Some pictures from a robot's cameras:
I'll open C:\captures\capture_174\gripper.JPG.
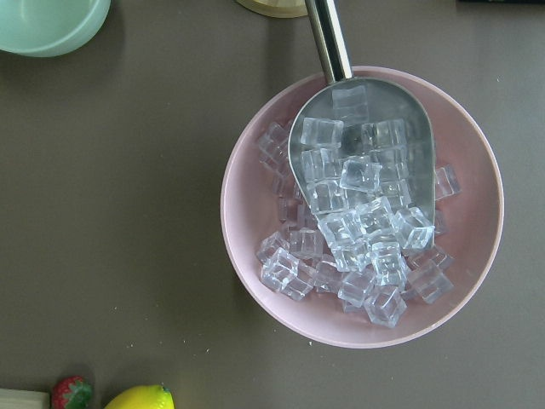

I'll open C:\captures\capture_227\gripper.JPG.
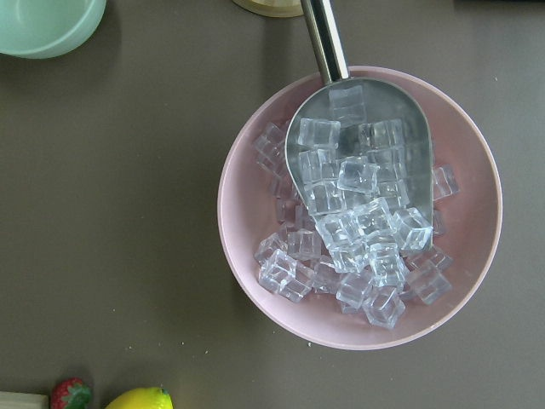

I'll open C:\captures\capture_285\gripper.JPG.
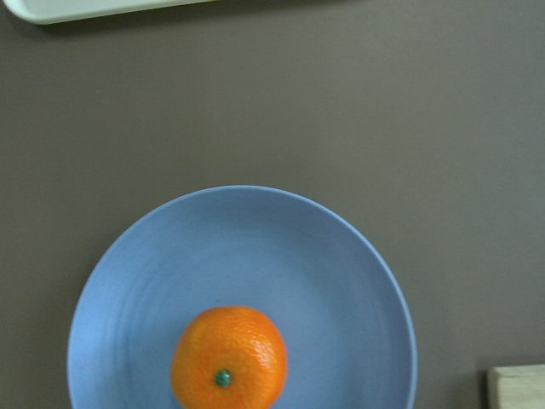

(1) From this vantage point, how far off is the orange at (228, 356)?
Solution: 22.9 cm
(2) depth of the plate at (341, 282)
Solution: 26.9 cm
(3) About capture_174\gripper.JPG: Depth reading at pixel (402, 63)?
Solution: 37.3 cm
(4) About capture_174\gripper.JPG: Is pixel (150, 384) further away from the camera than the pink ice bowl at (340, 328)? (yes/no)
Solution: yes
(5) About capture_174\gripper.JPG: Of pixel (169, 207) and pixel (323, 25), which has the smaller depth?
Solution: pixel (323, 25)
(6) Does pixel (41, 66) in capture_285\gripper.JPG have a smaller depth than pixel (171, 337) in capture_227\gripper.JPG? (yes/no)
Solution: yes
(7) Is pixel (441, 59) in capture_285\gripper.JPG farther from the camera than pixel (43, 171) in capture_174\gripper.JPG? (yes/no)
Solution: no
